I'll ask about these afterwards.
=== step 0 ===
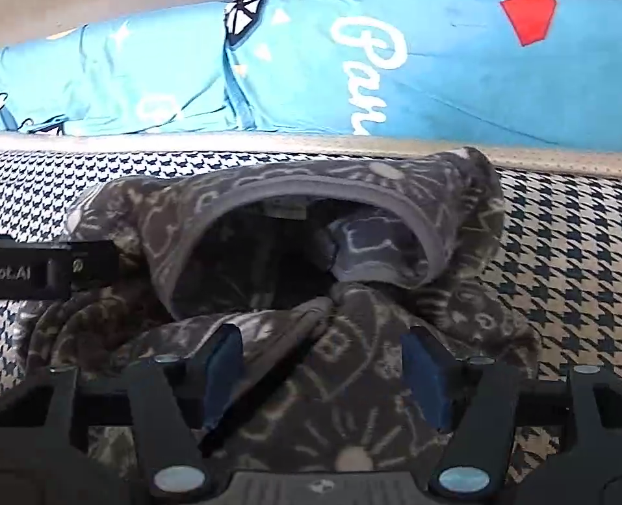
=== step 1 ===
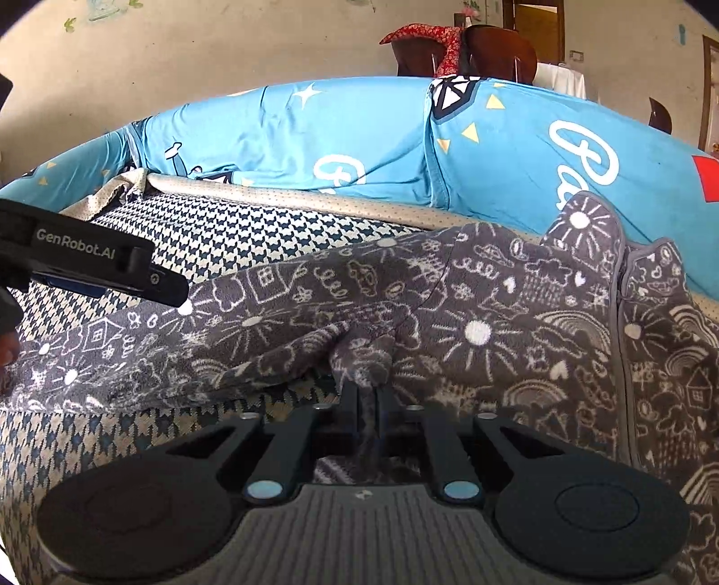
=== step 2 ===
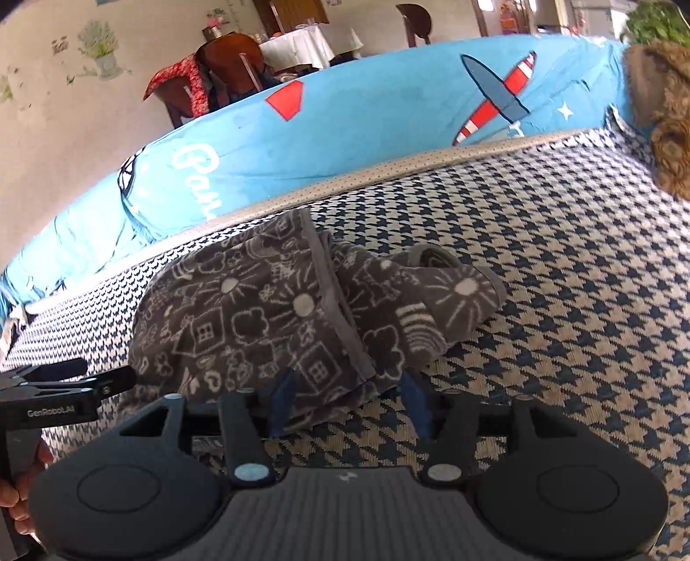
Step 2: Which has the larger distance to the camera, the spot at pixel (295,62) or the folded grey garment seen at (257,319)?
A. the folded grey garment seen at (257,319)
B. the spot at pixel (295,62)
B
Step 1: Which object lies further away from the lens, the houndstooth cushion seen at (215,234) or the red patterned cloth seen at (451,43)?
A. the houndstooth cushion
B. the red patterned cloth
B
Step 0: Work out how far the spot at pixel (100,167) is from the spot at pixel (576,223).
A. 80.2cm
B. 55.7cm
B
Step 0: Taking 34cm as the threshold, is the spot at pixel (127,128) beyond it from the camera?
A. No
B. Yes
B
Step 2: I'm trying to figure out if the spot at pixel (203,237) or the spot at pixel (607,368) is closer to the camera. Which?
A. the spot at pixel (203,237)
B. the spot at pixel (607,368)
B
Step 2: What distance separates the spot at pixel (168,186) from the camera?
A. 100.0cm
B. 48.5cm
B
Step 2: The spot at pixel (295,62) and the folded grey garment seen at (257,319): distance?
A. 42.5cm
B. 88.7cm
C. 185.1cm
C
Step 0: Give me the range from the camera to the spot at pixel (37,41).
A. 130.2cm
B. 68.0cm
B
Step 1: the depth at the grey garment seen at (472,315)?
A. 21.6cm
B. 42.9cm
A
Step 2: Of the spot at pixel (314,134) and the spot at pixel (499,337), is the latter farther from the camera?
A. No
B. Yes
A
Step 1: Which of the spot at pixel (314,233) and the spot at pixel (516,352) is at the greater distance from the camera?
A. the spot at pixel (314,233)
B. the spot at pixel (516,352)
A
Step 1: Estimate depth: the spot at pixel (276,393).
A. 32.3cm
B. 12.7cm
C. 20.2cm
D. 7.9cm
C
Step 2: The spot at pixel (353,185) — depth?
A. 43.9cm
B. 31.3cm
A
